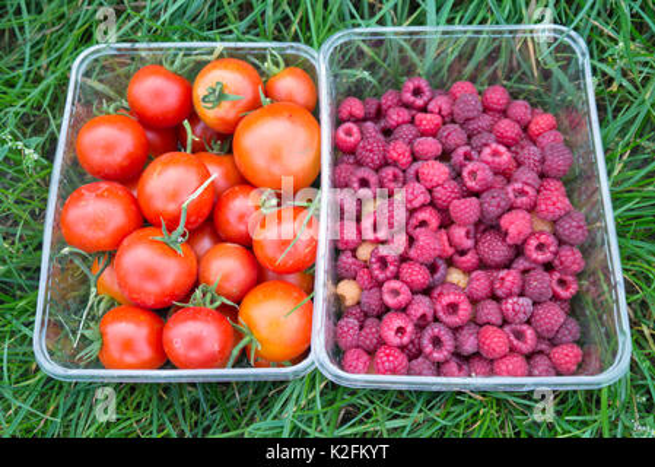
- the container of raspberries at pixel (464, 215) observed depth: 0.517 metres
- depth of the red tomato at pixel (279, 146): 0.506 metres
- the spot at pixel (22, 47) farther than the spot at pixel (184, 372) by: 0.134 metres
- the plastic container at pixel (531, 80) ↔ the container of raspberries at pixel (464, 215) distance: 0.119 metres
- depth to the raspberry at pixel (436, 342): 0.507 metres
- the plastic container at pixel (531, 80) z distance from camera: 0.576 metres
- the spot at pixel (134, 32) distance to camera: 0.613 metres
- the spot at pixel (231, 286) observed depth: 0.506 metres
